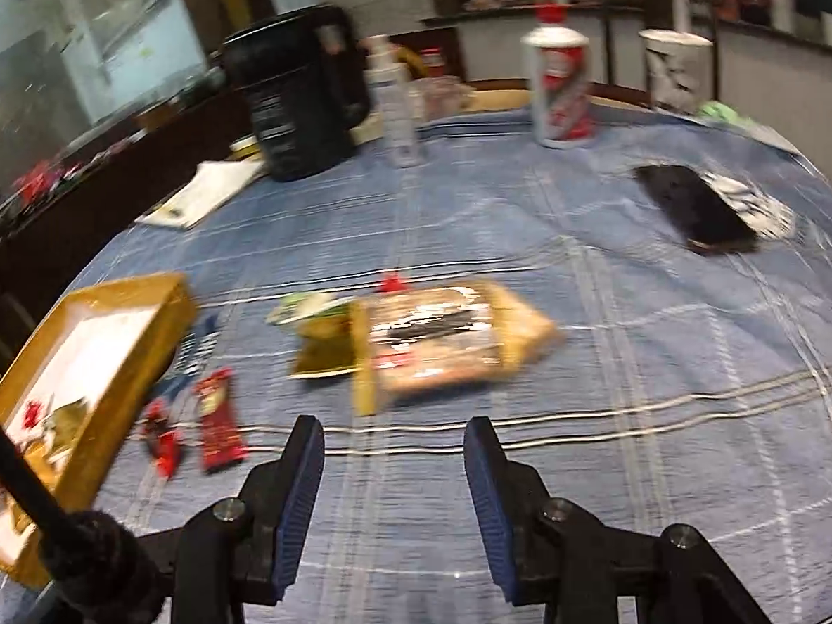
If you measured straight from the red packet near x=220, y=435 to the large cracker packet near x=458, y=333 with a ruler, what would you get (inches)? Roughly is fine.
7 in

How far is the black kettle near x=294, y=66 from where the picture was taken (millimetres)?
500 mm

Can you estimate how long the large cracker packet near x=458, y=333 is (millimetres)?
122 mm

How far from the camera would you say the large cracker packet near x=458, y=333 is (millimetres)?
257 mm

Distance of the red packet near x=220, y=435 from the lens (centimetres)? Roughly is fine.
26 cm

